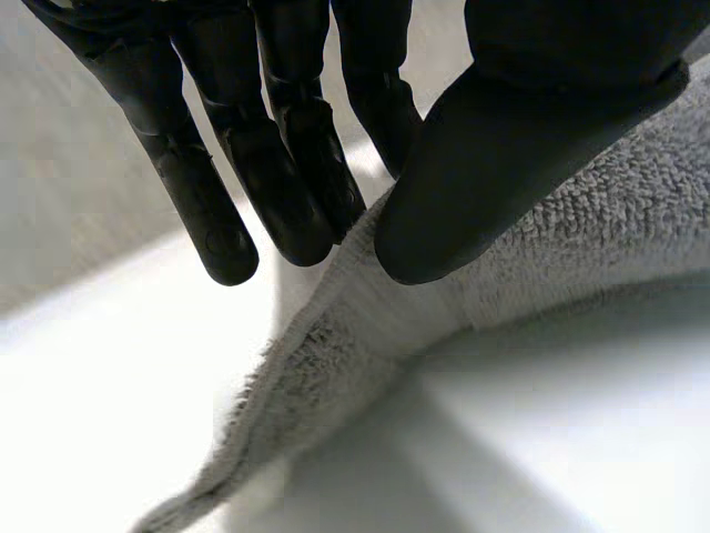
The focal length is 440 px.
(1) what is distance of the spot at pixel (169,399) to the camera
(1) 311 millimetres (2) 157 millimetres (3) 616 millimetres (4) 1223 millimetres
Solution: 1
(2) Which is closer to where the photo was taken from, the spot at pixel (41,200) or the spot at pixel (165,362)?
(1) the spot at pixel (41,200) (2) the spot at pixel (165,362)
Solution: 2
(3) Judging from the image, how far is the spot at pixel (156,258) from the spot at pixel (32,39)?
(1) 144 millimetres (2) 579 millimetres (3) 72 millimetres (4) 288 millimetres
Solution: 4
